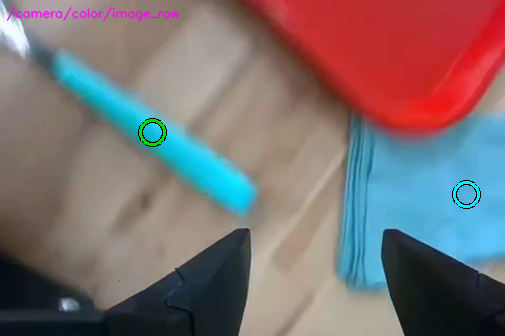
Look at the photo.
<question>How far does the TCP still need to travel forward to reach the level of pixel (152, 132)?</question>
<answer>7.4 centimetres</answer>
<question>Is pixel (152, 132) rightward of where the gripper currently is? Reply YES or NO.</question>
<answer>NO</answer>
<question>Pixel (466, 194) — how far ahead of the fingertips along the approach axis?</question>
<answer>15.6 centimetres</answer>
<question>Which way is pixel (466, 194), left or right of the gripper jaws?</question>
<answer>right</answer>
